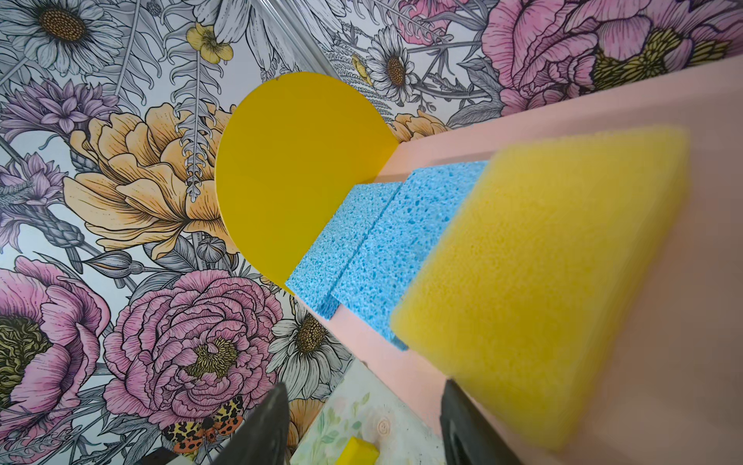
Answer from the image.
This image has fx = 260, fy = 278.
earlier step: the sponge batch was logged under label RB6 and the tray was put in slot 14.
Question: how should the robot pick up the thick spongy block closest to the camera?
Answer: grip it gently by its sides, since it looks soft and could squash.

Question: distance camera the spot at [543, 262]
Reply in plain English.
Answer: Maybe 3.7 inches.

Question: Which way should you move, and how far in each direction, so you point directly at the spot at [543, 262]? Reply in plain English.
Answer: 2.6 inches right and 1.6 inches up should do it.

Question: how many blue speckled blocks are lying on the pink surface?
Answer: two of them

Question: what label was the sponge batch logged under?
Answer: it was logged under label RB6.

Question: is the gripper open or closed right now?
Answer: it's open, with a gap between the two dark fingers.

